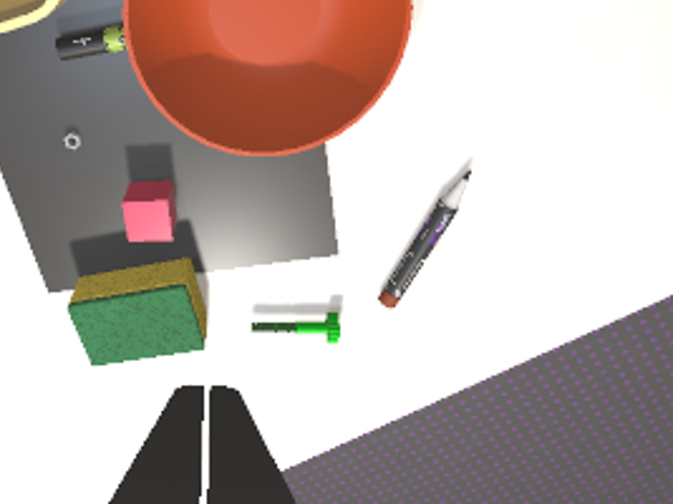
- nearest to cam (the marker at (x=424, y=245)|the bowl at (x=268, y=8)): the bowl
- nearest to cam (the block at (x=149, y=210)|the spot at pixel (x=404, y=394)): the block at (x=149, y=210)
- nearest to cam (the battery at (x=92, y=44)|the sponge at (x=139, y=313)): the battery
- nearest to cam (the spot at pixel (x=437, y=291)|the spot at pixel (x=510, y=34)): the spot at pixel (x=510, y=34)
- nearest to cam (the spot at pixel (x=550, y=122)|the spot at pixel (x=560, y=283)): the spot at pixel (x=550, y=122)
